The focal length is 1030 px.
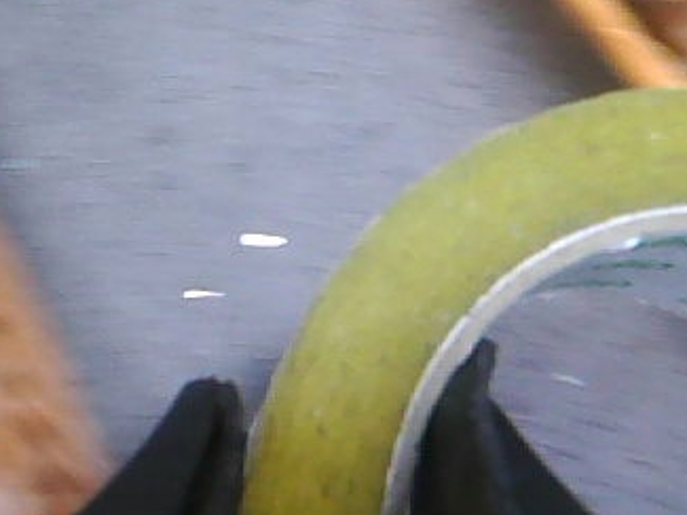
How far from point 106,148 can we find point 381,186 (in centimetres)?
8.2

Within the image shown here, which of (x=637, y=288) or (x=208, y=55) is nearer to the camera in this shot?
(x=637, y=288)

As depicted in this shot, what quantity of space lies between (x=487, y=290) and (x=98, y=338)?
18.2 cm

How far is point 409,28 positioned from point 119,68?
0.095 metres

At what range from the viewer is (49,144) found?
303 mm

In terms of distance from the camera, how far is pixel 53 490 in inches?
7.99

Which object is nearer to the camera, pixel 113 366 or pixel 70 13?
pixel 113 366

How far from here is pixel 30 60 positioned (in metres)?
0.315

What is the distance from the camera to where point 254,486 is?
0.114 meters

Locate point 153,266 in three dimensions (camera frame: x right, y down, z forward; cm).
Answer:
(-5.3, 0.3, 28.9)

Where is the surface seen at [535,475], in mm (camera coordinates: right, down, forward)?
(18, 21, 98)

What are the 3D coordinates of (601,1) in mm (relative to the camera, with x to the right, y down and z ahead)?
(72, -72, 288)

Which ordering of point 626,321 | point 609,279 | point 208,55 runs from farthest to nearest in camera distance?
point 208,55 → point 626,321 → point 609,279

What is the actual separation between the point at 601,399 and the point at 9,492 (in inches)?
6.20

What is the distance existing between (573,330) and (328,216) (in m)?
0.078

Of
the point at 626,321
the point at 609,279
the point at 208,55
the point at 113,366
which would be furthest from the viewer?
the point at 208,55

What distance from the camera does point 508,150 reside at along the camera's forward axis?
12.1 cm

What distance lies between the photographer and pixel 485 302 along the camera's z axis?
11.6 centimetres

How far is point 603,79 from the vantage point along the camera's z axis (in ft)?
1.109

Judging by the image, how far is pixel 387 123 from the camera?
321 millimetres

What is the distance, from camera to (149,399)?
27.2 centimetres

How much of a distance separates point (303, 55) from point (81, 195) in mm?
84

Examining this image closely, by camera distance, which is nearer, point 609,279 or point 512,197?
point 512,197
